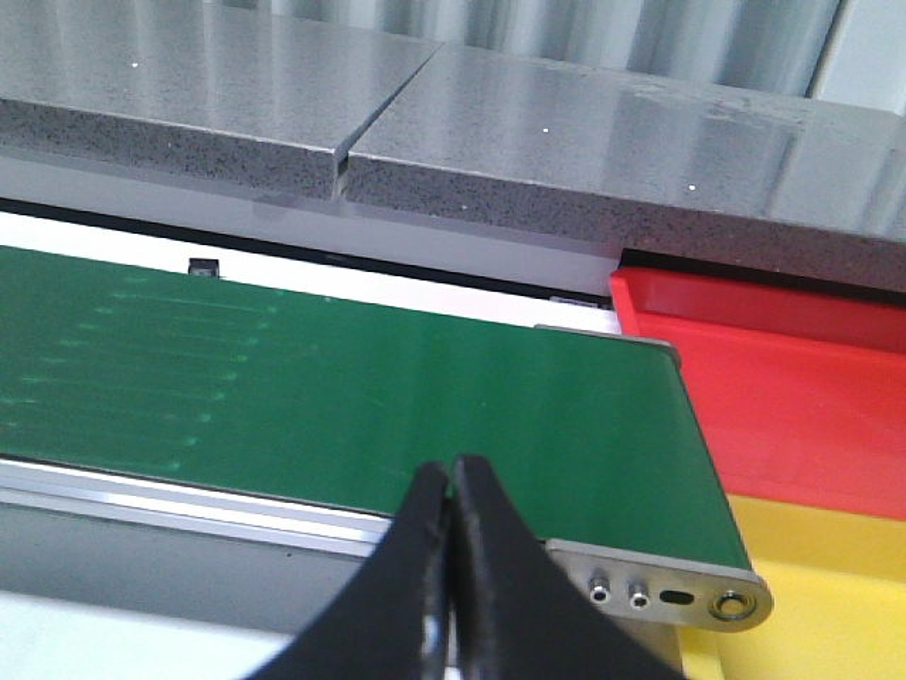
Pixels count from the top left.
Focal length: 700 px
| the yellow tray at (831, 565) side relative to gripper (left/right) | right |
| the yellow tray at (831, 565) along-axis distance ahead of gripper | 17.9 cm |
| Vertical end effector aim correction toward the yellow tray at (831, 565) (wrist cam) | down |
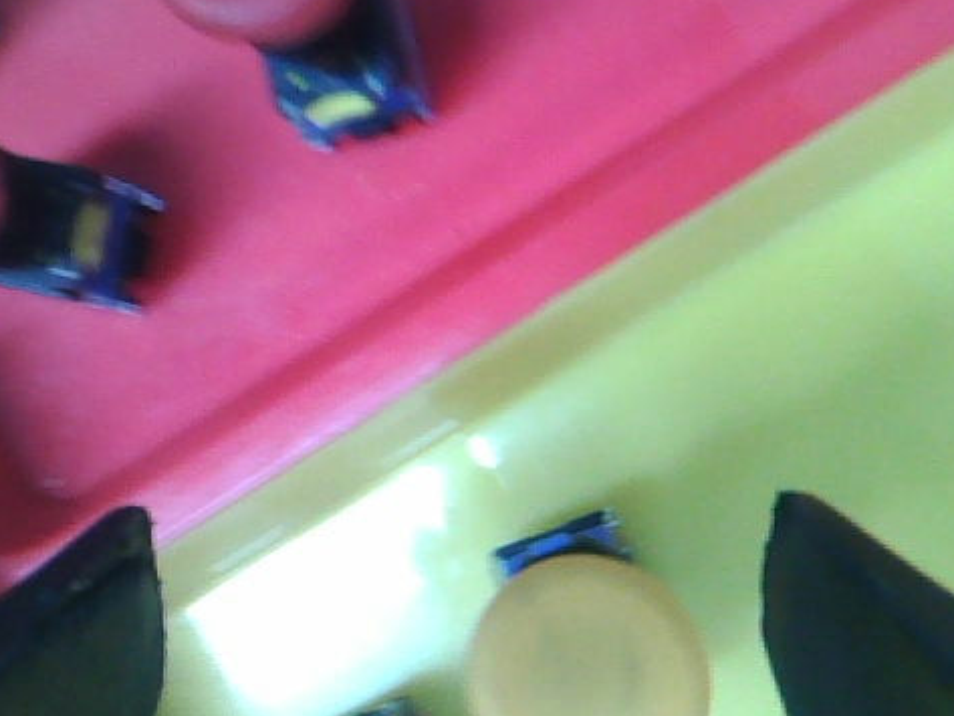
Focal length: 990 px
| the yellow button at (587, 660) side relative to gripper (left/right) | right |
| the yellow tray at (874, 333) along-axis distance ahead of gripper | 10.9 cm |
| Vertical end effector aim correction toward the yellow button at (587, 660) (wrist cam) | down |
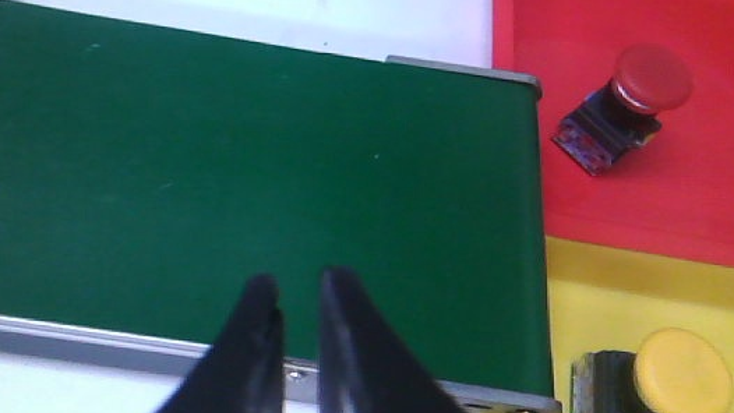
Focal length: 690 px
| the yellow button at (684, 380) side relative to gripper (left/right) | right |
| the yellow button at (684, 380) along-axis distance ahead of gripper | 12.3 cm |
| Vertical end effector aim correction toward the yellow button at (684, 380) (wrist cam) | down |
